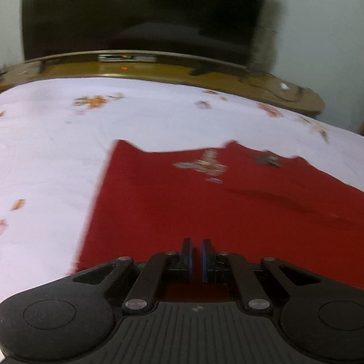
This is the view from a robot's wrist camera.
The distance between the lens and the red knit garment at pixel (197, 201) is 23 cm.
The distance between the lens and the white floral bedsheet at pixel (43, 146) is 27 cm.
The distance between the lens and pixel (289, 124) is 41 cm.
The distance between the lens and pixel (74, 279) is 7 cm.
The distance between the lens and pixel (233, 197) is 24 cm.
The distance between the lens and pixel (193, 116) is 37 cm.
